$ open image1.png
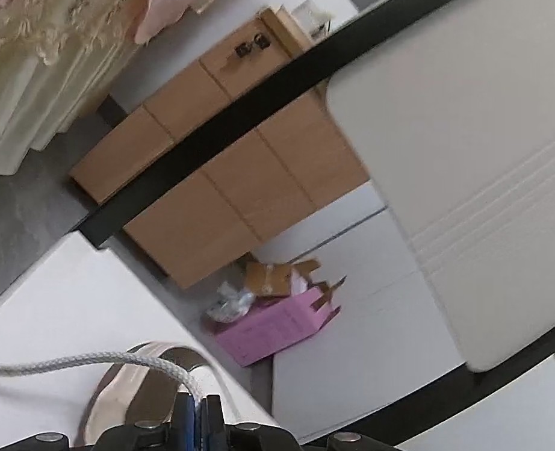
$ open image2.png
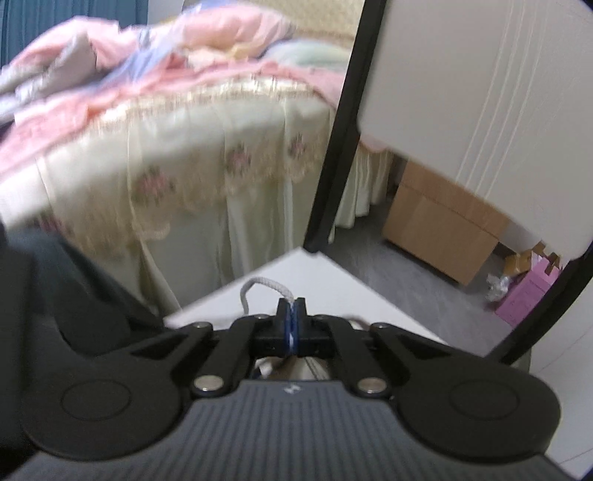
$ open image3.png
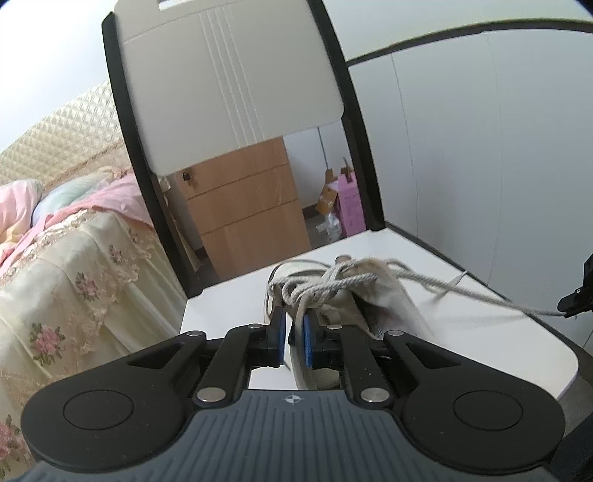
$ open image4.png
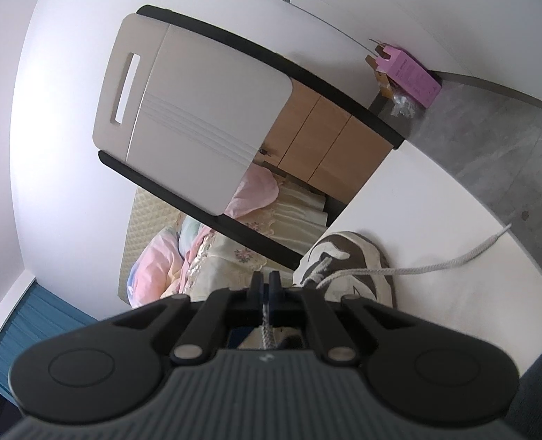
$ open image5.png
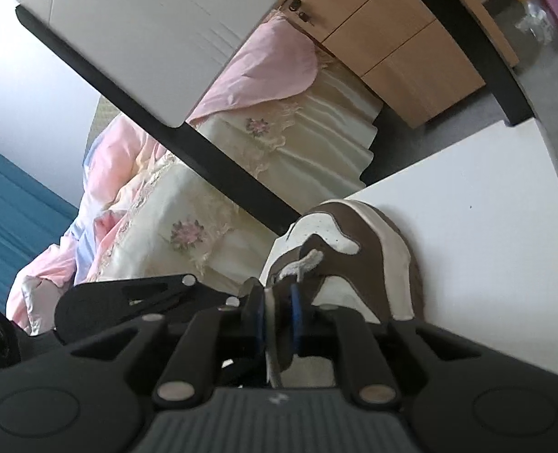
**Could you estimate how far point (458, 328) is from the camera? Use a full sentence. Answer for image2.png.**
The camera is separated from point (458, 328) by 79.8 cm.

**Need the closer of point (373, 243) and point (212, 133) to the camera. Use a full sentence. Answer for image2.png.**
Looking at point (373, 243) and point (212, 133), what sits nearer the lens is point (212, 133).

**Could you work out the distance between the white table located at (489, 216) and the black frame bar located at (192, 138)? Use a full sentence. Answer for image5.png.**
Measured in 3D, the distance from the white table located at (489, 216) to the black frame bar located at (192, 138) is 32.9 cm.

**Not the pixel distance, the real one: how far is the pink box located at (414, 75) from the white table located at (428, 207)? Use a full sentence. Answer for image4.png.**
A straight line from the pink box located at (414, 75) to the white table located at (428, 207) would be 90.1 cm long.

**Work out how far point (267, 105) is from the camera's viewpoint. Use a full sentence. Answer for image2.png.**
The distance between the lens and point (267, 105) is 47.5 cm.

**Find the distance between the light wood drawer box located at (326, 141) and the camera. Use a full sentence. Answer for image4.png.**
The distance from the camera to the light wood drawer box located at (326, 141) is 98.6 cm.

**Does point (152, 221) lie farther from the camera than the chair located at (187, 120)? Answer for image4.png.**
yes

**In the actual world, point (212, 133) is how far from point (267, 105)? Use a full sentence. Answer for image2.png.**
The distance from point (212, 133) to point (267, 105) is 14.2 cm.

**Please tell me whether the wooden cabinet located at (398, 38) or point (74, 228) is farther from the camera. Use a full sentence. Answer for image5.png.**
Of the wooden cabinet located at (398, 38) and point (74, 228), the one farther from the camera is point (74, 228).

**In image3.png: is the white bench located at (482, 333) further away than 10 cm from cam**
yes

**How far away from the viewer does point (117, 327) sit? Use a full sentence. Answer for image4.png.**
Looking through the camera, point (117, 327) is about 6.0 cm away.

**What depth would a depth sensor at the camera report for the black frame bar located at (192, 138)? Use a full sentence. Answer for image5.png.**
The camera is separated from the black frame bar located at (192, 138) by 39.4 cm.

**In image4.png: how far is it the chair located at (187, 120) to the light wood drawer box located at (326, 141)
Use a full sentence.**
The vector from the chair located at (187, 120) to the light wood drawer box located at (326, 141) has a length of 70.4 cm.

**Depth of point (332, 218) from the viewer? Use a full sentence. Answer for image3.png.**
The z-distance from the camera to point (332, 218) is 116.1 cm.

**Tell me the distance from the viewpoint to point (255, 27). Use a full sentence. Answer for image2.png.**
The depth of point (255, 27) is 76.0 cm.

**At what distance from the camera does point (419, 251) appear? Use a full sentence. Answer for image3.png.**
Measured from the camera, point (419, 251) is 35.3 cm away.

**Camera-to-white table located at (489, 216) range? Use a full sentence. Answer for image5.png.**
The image puts the white table located at (489, 216) at a depth of 20.1 cm.

